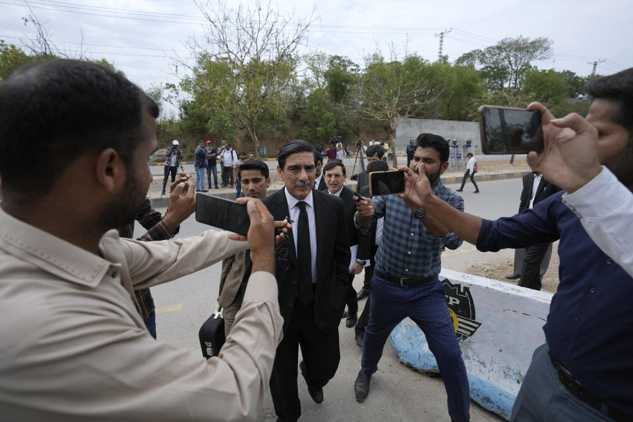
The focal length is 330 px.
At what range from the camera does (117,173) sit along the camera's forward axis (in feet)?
2.70

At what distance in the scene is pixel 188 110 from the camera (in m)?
27.0

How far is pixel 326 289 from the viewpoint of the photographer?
221 centimetres

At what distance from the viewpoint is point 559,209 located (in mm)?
1436

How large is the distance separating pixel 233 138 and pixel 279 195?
2639cm

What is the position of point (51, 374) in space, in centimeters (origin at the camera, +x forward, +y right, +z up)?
(61, -49, -30)

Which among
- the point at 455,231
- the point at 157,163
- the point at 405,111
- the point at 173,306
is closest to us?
the point at 455,231

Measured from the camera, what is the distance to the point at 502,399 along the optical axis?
2250 millimetres

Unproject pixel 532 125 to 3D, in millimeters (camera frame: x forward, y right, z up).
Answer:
(1012, 655, 259)

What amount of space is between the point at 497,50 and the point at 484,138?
2016 inches

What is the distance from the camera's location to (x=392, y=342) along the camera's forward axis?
293 cm

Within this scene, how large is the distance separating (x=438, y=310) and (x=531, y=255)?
205 cm

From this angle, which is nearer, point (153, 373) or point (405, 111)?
point (153, 373)

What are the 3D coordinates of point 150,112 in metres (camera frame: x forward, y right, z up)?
(0.99, -0.49, 0.29)

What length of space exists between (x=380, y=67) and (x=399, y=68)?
365 cm

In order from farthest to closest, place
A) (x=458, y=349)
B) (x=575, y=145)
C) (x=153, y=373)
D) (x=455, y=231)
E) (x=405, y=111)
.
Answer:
(x=405, y=111), (x=458, y=349), (x=455, y=231), (x=575, y=145), (x=153, y=373)

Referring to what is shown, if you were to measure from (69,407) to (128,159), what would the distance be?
1.80 ft

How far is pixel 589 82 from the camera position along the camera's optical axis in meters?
1.22

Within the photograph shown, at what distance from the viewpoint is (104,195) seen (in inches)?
32.1

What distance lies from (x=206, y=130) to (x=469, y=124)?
77.2 ft

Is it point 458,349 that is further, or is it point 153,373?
point 458,349

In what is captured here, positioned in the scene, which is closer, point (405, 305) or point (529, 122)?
point (529, 122)

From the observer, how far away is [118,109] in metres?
0.81
